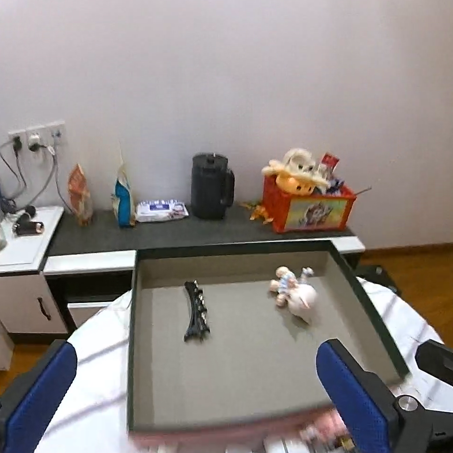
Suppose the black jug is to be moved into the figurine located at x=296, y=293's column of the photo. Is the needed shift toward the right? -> Yes.
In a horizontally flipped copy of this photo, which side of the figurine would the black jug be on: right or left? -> Right.
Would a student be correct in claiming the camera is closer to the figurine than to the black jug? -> Yes.
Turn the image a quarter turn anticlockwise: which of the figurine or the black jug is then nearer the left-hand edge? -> The black jug.
